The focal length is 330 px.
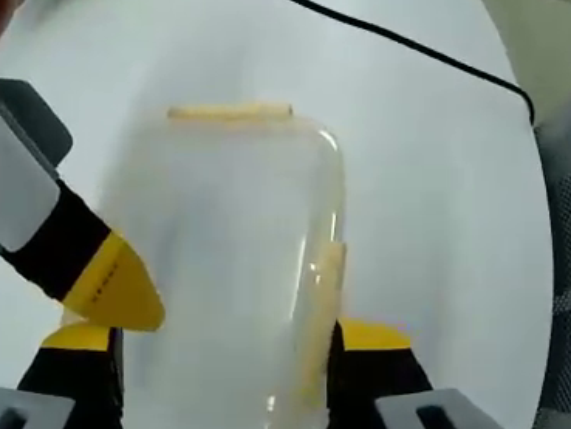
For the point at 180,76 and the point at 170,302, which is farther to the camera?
the point at 180,76

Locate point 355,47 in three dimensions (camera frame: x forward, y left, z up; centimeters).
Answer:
(24.0, -6.1, 13.4)

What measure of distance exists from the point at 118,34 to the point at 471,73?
365 mm

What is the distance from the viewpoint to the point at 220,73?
0.250 metres

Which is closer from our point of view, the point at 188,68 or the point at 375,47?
the point at 375,47

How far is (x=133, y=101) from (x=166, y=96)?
34mm

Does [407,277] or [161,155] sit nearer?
[407,277]

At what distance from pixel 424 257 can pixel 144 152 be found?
0.213 metres

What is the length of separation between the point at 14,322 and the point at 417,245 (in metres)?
0.320

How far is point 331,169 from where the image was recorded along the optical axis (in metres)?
0.210

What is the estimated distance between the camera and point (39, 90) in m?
0.293

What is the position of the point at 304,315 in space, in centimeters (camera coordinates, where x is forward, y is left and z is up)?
(18.3, -1.2, -5.8)

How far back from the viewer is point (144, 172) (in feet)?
0.752

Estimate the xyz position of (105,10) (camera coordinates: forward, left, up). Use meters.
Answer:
(0.324, 0.233, 0.268)

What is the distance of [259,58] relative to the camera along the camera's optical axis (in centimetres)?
24.9

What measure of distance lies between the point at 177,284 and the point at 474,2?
37.2 centimetres

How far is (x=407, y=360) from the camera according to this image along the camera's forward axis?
76 mm

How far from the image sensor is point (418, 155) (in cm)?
20.4

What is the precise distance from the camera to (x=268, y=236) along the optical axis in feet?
0.662

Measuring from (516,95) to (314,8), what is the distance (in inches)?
7.81

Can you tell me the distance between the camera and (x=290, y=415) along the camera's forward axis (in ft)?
0.542
